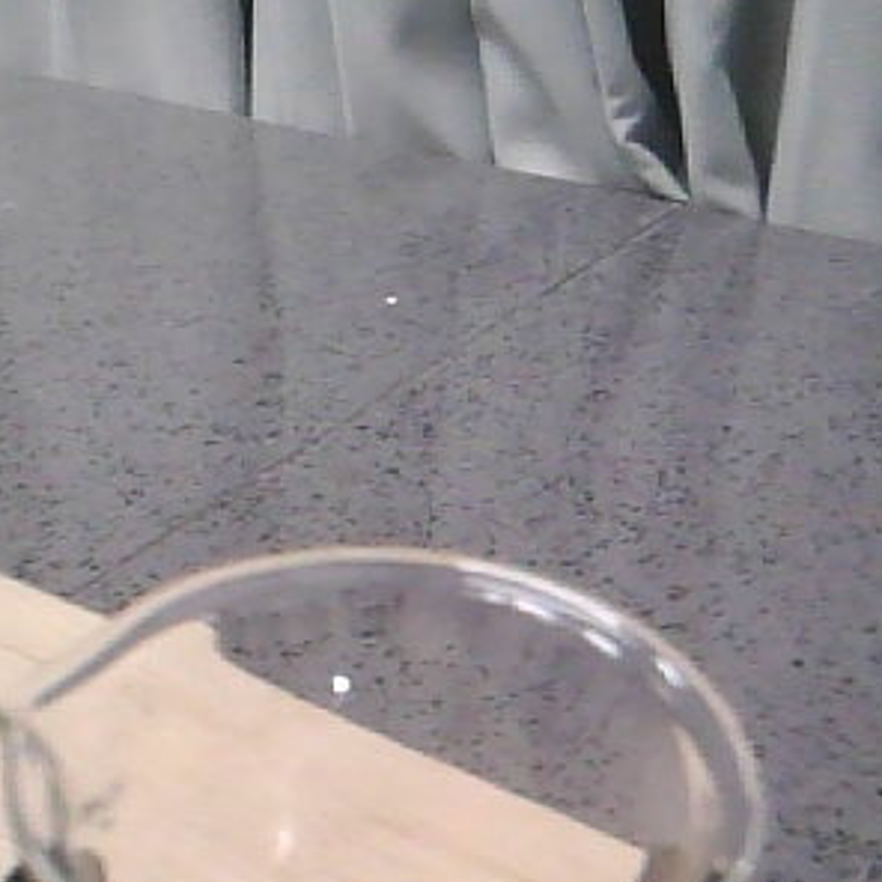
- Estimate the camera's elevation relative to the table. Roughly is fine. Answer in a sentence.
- The lens's height over the table is 164 mm.
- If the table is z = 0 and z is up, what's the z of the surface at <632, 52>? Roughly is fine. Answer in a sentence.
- The surface at <632, 52> is 50 mm above the table.
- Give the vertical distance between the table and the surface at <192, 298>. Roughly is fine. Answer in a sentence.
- Measured up from the table, the surface at <192, 298> is at 0 mm.
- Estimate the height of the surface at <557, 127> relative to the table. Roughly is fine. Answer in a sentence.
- Relative to the table, the height of the surface at <557, 127> is 18 mm.
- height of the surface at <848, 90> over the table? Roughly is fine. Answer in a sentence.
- Relative to the table, the height of the surface at <848, 90> is 49 mm.
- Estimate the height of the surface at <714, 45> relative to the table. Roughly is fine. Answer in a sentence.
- The surface at <714, 45> is 58 mm above the table.
